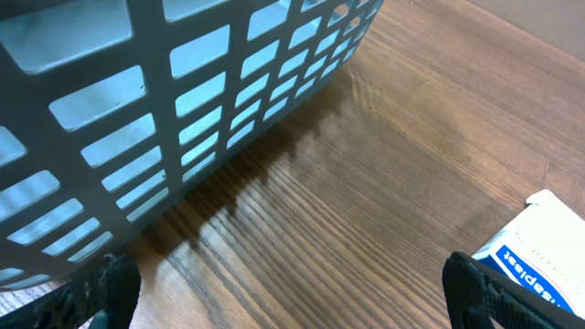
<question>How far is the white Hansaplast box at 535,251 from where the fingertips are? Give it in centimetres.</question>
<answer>It's 24.2 cm.</answer>
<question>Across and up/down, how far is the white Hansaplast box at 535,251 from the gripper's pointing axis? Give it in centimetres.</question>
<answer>Shift 19.4 cm to the right and 9.4 cm down.</answer>
